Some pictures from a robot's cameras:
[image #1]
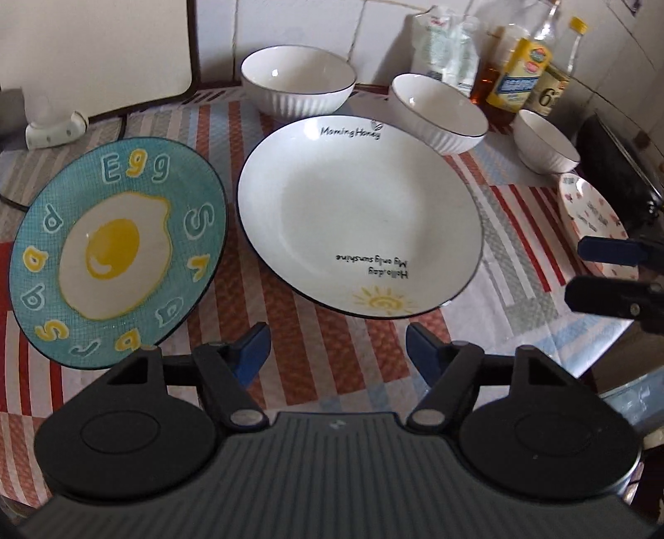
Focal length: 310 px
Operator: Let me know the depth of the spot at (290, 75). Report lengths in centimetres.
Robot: approx. 30.4 cm
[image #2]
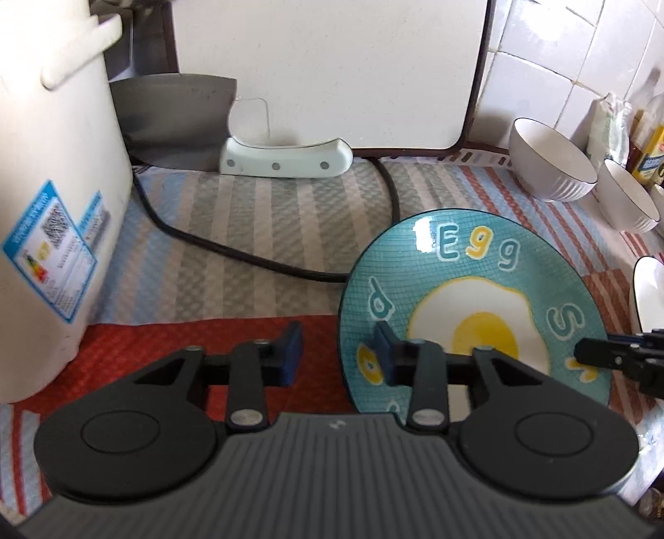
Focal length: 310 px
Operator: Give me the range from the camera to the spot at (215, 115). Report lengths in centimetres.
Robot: approx. 22.3 cm
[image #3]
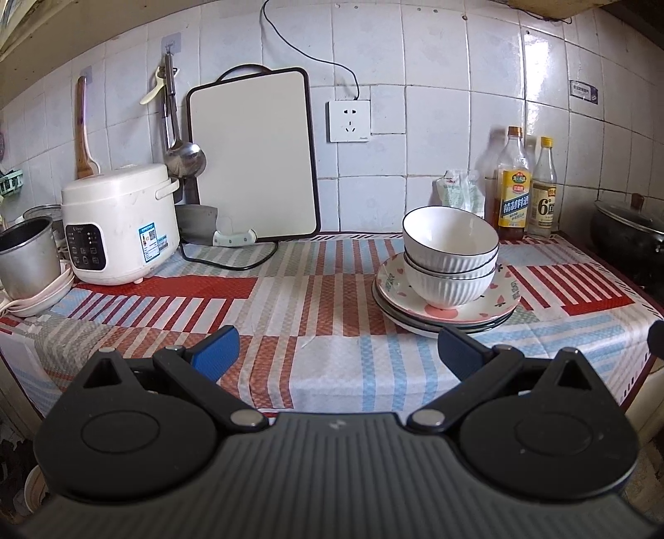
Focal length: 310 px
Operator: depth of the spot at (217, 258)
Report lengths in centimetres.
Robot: approx. 60.1 cm
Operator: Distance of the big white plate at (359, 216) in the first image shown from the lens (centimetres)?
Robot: approx. 25.8 cm
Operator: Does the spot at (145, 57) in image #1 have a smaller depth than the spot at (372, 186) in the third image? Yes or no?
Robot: yes
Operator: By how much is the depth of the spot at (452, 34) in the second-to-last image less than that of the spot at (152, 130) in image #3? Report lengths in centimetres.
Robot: 40.8 cm
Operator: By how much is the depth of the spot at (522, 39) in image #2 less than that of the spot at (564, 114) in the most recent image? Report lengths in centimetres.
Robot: 33.6 cm
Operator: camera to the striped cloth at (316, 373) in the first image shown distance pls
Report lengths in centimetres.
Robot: approx. 19.6 cm
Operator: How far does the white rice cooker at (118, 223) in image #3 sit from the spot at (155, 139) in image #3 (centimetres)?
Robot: approx. 29.8 cm
